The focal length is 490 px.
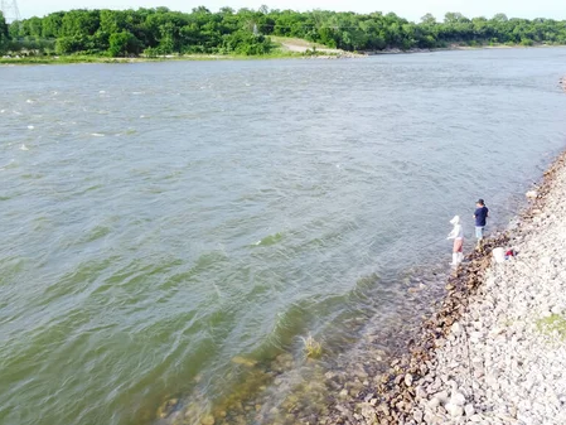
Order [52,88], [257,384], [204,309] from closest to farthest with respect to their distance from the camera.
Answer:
[257,384] → [204,309] → [52,88]

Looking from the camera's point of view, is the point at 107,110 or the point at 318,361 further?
the point at 107,110

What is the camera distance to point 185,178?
29.3m

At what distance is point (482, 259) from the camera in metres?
18.9

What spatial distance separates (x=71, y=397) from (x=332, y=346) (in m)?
7.03

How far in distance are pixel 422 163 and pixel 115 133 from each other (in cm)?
2494

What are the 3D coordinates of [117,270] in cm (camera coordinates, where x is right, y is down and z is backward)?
(-615, 217, -1857)

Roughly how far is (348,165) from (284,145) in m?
7.06

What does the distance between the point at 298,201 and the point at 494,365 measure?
49.2ft

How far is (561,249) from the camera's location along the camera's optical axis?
58.2 ft

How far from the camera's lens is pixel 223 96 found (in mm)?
62842

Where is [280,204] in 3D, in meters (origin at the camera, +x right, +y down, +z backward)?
(-0.11, -0.39, -25.10)

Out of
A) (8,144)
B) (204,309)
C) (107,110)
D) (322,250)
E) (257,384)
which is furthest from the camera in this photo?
(107,110)

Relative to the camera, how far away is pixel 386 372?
12.9 meters

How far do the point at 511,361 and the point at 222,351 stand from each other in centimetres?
781

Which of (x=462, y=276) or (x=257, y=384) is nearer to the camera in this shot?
(x=257, y=384)

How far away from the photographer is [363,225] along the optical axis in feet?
74.7

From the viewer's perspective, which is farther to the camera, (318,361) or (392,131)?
(392,131)

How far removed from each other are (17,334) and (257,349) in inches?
287

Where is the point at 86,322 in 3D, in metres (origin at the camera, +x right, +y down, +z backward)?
(-6.13, 3.43, -15.59)

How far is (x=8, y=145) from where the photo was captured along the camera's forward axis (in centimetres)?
3634

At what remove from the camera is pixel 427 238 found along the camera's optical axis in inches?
845

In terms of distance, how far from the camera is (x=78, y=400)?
41.2ft
